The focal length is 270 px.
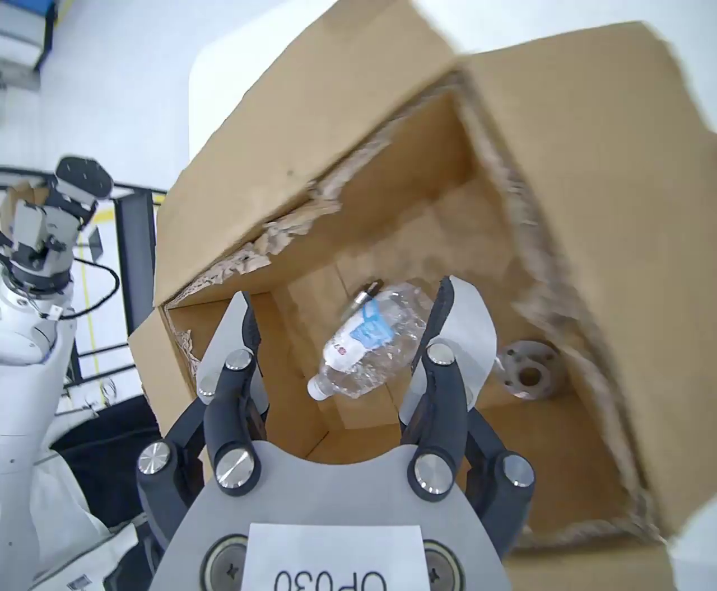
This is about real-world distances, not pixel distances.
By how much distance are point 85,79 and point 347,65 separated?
11.016ft

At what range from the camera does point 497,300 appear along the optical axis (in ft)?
0.850

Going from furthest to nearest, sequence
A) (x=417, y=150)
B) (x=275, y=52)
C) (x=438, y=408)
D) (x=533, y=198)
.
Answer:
1. (x=275, y=52)
2. (x=417, y=150)
3. (x=533, y=198)
4. (x=438, y=408)

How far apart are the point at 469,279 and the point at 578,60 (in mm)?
187

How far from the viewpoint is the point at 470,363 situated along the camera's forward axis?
0.271ft

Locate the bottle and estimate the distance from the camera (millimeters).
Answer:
[369, 341], 266 millimeters

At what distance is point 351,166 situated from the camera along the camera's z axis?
0.158 metres

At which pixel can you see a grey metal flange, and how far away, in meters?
(524, 372), 0.243 meters

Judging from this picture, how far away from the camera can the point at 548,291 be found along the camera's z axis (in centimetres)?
12.1

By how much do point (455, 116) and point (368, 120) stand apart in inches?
1.96

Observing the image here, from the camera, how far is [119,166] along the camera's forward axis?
6.309 feet

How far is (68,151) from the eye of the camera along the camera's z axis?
7.909 feet

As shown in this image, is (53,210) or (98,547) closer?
(53,210)

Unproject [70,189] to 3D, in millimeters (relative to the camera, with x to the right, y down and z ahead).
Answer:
(-310, -117, 300)

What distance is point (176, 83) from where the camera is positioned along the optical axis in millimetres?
1509

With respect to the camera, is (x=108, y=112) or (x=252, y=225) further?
(x=108, y=112)

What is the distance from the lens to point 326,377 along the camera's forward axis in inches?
12.65

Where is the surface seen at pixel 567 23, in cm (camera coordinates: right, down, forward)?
(19.6, -22.8, 19.5)

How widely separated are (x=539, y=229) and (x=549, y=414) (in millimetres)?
192
